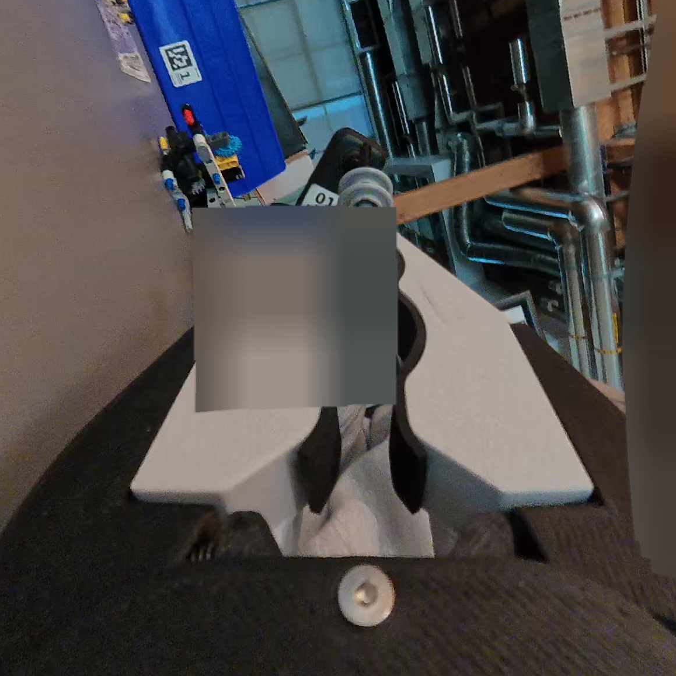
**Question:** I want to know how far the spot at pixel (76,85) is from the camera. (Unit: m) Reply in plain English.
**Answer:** The estimated depth of the spot at pixel (76,85) from the camera is 0.217 metres.

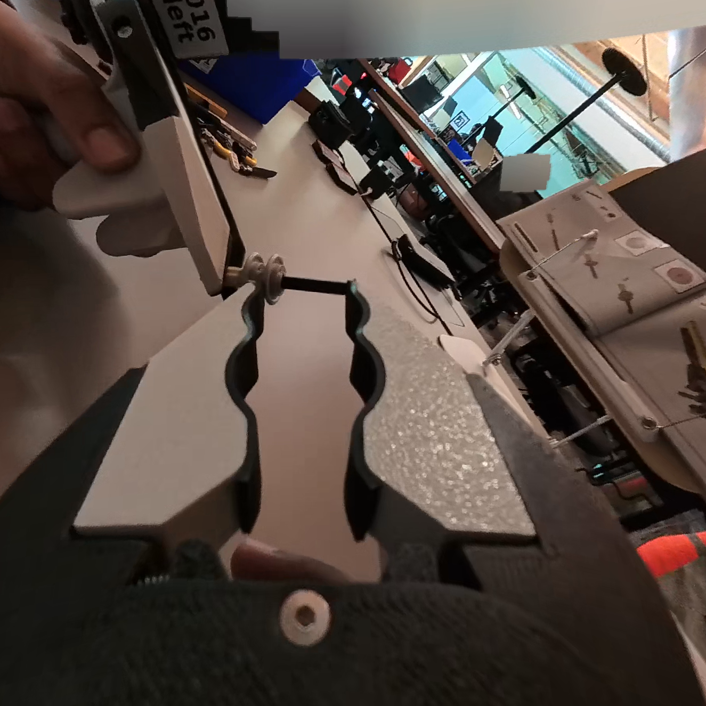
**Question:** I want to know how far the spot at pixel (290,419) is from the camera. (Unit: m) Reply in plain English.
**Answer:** The estimated depth of the spot at pixel (290,419) from the camera is 0.279 metres.

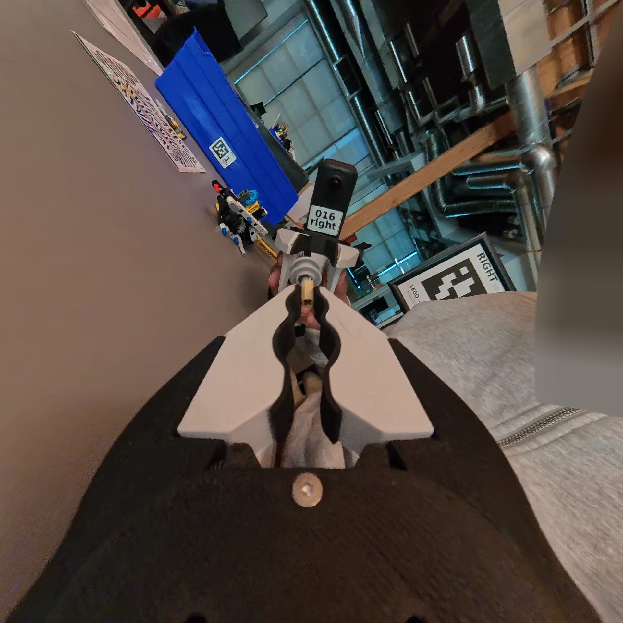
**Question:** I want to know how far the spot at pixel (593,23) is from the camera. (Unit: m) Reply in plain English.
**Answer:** The estimated depth of the spot at pixel (593,23) from the camera is 2.069 metres.

